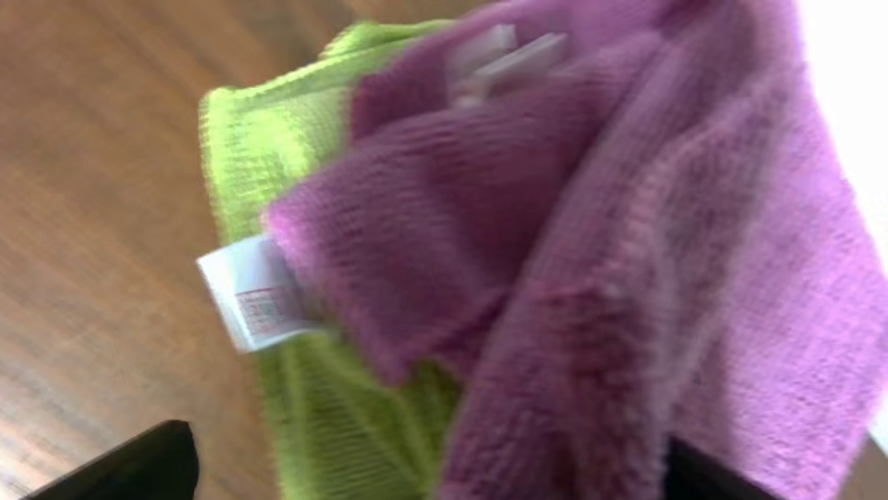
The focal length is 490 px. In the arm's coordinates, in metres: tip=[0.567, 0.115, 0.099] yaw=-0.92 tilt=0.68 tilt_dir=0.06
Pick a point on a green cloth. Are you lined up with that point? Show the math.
Green cloth: at (358, 431)
Where the gripper would land if lowered vertically: (343, 413)
Error right in the image ≈ 0.004 m
Error up in the image ≈ -0.004 m
Image right, in the arm's axes = (cos(yaw), sin(yaw)) = (cos(-0.92), sin(-0.92)) = (0.606, -0.796)
Image up, in the arm's axes = (-sin(yaw), cos(yaw)) = (0.796, 0.606)
Move = error right * image right + error up * image up = 0.004 * (0.606, -0.796) + (-0.004) * (0.796, 0.606) = (-0.001, -0.006) m
Goal = tip + move = (0.567, 0.115) + (-0.001, -0.006) = (0.566, 0.109) m
Distance to move = sqrt((-0.001)^2 + (-0.006)^2) = 0.006 m
Lined up (within 0.02 m)? 0.006 < 0.02, so yes
